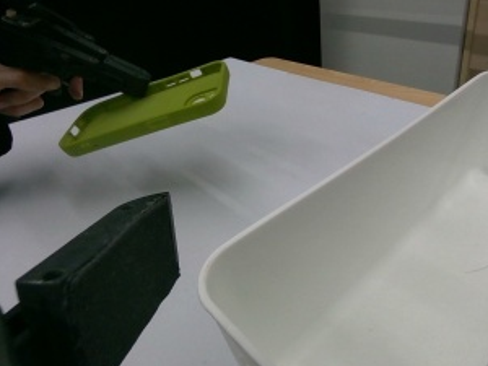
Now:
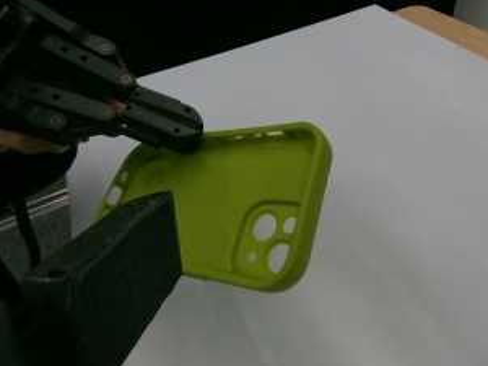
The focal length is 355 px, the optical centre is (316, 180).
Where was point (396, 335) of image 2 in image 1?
[215, 234]
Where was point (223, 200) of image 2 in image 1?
moved
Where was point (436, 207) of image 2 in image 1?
[258, 161]
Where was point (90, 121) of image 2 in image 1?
moved
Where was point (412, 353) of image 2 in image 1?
[226, 241]
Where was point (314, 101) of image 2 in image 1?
hidden
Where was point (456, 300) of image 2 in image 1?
[264, 206]
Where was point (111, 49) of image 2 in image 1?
moved
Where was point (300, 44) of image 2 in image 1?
hidden
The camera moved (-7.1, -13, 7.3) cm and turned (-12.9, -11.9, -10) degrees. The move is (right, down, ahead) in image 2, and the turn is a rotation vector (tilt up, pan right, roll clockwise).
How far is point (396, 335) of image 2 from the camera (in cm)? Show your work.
In image 1: (215, 234)
Lens distortion: small
Without the rotation = (215, 234) rotated by (12.9, 11.9, 10) degrees = (291, 142)
Disparity in y = 142 - 335 = -193 px
Pixels from centre = 142 - 180 = -38 px
Depth = (focal length * move down - pixels from centre * move ahead) / disparity = (355 * (-13) - (-38) * 7.3) / (-193) = (-4615 - (-277.4)) / (-193) = -4337.6 / (-193) = 22.5 cm
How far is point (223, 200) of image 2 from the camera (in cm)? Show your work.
In image 1: it moved, so can't triangulate
Depth: about 17.6 cm
